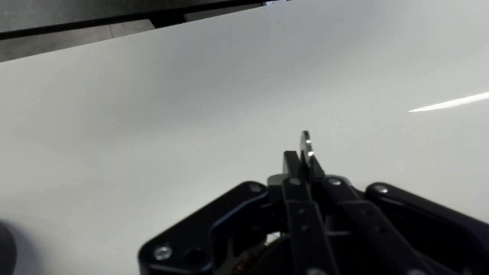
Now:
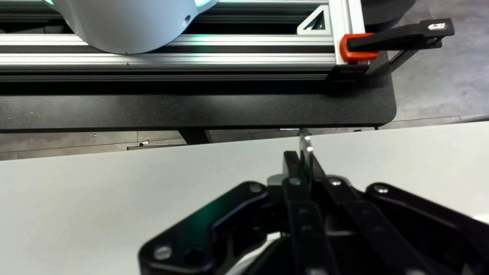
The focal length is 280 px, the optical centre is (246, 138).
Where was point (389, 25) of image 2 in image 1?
out of view
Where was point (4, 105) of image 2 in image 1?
out of view
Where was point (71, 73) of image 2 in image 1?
out of view
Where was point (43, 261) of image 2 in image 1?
[76, 156]
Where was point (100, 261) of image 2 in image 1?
[131, 149]
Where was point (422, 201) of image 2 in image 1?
on the gripper
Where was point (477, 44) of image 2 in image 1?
out of view
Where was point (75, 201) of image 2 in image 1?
[89, 96]
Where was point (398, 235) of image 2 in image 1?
on the gripper
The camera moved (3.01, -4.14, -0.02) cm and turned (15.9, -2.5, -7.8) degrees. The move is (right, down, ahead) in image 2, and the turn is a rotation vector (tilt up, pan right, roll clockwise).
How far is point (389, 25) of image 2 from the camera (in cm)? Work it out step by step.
Same point in image 1: out of view, so can't triangulate
Depth ≈ 32.9 cm
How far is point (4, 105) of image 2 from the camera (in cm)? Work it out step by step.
Same point in image 1: out of view, so can't triangulate
Depth ≈ 31.0 cm
